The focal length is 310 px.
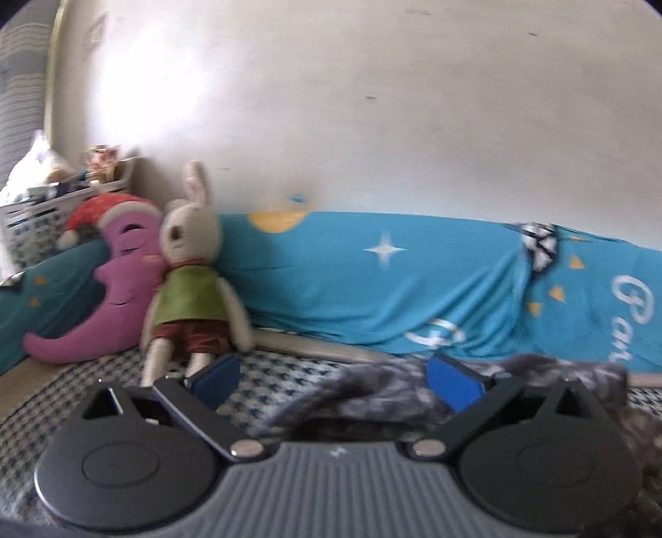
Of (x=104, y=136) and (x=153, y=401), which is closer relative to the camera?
(x=153, y=401)

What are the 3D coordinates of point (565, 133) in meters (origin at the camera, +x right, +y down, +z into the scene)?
(0.325, -0.215, 0.313)

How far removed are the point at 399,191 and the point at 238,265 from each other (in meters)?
0.274

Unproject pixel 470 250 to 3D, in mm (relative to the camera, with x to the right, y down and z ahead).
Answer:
(165, -41, 359)

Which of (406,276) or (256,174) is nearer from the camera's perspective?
(406,276)

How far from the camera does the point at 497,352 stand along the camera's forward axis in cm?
34.7

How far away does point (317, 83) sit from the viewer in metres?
0.422

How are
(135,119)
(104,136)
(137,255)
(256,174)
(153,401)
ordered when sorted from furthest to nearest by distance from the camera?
(104,136) → (135,119) → (256,174) → (137,255) → (153,401)

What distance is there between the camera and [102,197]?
0.474m

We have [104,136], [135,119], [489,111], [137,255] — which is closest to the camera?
[489,111]

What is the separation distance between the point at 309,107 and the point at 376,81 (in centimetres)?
11.8

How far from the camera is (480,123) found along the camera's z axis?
14.18 inches

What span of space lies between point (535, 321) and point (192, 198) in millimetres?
550

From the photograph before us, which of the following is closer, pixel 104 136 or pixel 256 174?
pixel 256 174

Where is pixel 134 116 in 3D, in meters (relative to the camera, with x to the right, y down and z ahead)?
(-0.533, -0.438, 0.587)

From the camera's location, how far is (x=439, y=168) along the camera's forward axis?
40.9cm

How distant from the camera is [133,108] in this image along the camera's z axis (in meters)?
0.580

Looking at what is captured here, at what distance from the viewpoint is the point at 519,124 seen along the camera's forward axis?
0.339m

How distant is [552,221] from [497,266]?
0.141 metres

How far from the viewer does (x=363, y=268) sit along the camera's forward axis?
1.335 ft

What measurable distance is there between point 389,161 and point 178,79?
1.675 ft

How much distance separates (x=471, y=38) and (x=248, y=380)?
572 millimetres

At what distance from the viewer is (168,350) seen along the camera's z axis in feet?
1.122
